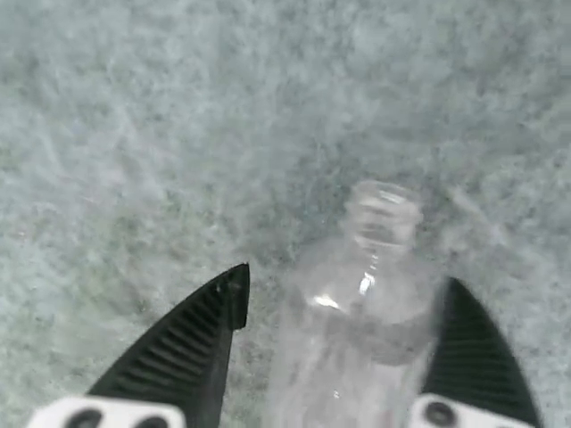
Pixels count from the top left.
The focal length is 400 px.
### Would you say pixel 257,268 lies more than 7 centimetres from where the camera is? (yes/no)
Yes

### Would you say pixel 328,138 lies more than 27 centimetres from where the camera is? (yes/no)
No

### Would you say pixel 95,180 lies more than 23 centimetres from where the camera is? (yes/no)
No

### Would you say pixel 161,102 lies more than 20 centimetres from where the camera is? (yes/no)
No

### Would you say pixel 144,161 lies more than 30 centimetres from where the camera is? (yes/no)
No

### Would you say pixel 519,310 lies more than 20 centimetres from where the camera is? (yes/no)
No

### depth of pixel 435,128
(Unit: centimeters) Roughly is fine. Digits only.
13

### Next, the distance between pixel 161,102 and pixel 95,180. (Unit: centimeters) Roughly is fine. Digits only.
3

